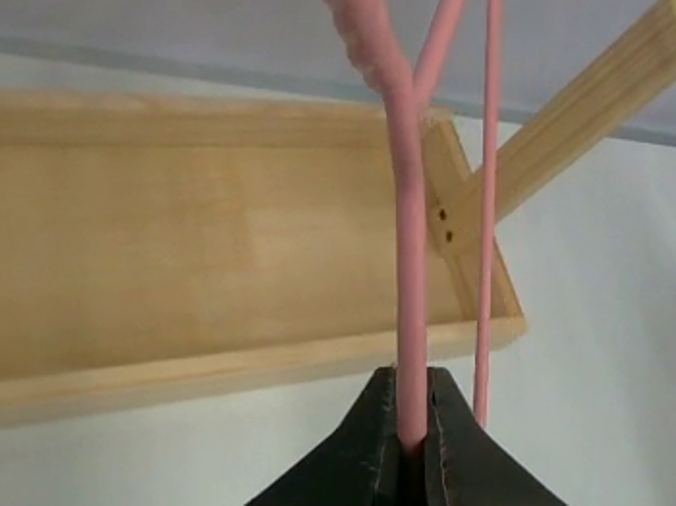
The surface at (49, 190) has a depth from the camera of 600mm.
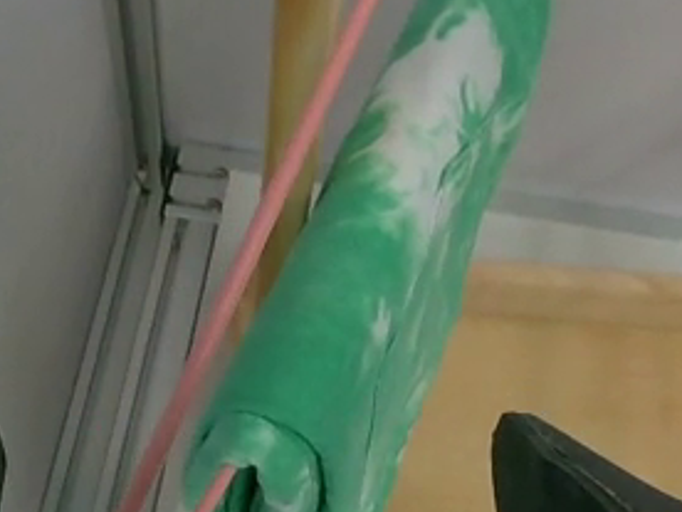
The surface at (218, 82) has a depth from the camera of 706mm.
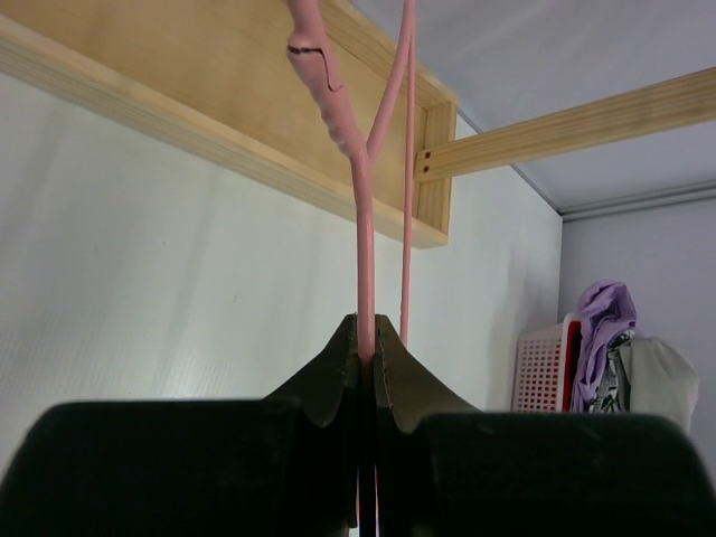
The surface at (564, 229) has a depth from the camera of 1067mm.
